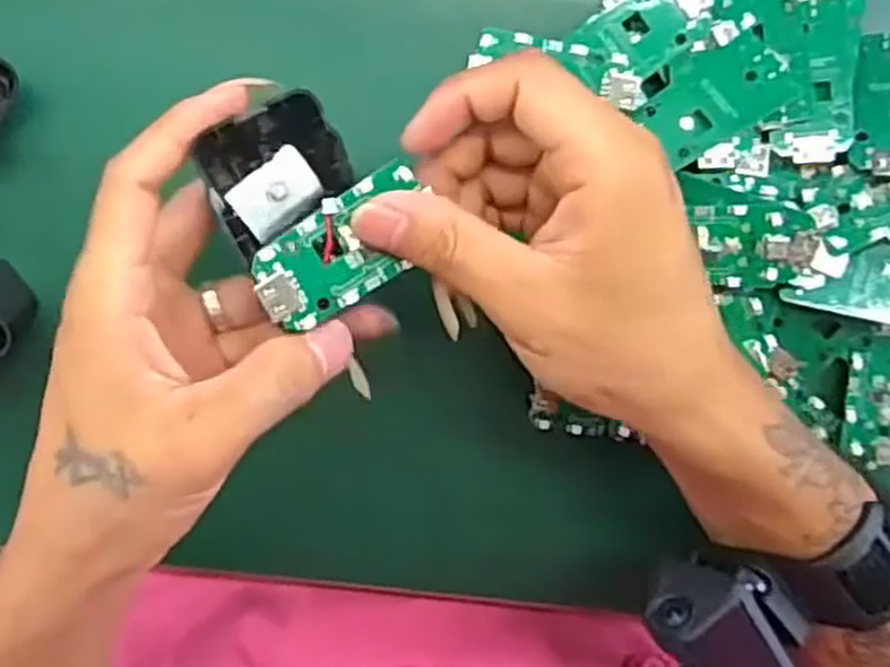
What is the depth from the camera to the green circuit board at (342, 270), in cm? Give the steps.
Edges: (256, 295), (419, 184)
Physical span parallel to the image plane ≈ 6.1 cm
Span in pixels = √((419 - 256)² + (295 - 184)²) = 197 px
Focal length ≈ 860 px
Depth = focal length · physical span / span in pixels = 860 · 6.1 / 197 = 26.6 cm
